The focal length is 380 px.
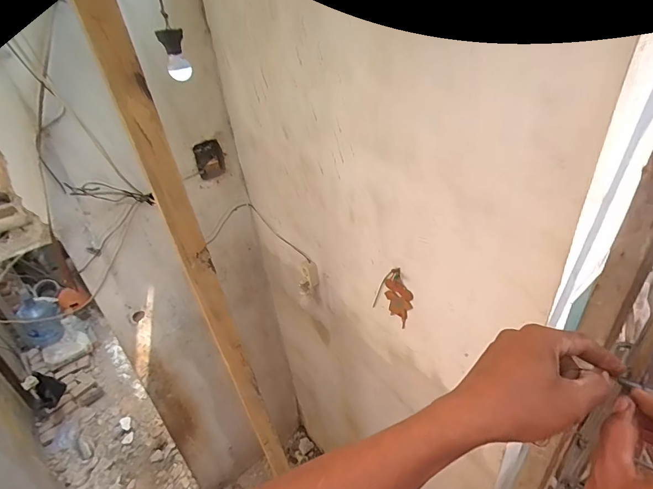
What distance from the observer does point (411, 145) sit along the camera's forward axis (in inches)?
33.97

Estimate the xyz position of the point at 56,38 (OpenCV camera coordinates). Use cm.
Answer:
(-81.5, -62.2, 114.1)

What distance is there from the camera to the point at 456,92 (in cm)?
72.0

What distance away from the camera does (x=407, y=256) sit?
3.473 ft

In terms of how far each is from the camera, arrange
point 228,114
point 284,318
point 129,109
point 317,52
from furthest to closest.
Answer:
1. point 284,318
2. point 228,114
3. point 317,52
4. point 129,109

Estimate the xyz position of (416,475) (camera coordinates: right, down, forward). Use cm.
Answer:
(6.6, 17.0, 27.7)

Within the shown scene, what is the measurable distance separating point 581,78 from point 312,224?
966 millimetres

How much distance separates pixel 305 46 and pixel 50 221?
107.1 cm

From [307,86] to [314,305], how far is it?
0.898m

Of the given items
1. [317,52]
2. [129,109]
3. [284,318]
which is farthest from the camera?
[284,318]

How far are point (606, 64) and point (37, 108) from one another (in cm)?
150.0

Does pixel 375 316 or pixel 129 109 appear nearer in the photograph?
pixel 129 109

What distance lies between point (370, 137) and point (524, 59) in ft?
1.338

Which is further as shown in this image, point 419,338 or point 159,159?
point 419,338

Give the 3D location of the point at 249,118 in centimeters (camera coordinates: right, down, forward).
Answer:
(-29.4, -48.3, 144.1)

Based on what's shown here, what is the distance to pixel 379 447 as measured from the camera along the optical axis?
0.927ft

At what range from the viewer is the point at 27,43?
107.4 cm

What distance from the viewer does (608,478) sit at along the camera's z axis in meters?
0.270

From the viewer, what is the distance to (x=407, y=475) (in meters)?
0.276

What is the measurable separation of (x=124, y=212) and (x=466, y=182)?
123.1cm

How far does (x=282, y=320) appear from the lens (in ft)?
7.366

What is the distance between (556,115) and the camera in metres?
0.607
